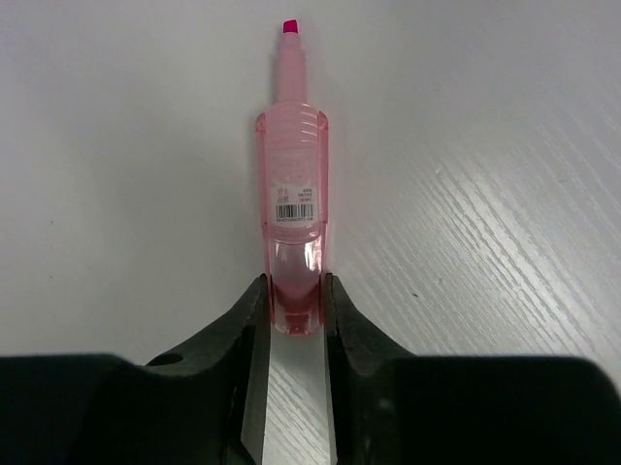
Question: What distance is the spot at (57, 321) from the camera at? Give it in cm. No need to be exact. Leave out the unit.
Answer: 16

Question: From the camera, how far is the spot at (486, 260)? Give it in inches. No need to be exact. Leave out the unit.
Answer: 6

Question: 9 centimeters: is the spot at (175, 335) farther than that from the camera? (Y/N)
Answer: Y.

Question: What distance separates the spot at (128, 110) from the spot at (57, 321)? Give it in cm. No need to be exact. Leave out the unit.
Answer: 9

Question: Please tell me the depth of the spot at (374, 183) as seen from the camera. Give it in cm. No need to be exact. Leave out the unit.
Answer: 14

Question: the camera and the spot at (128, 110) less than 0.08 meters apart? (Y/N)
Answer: N.

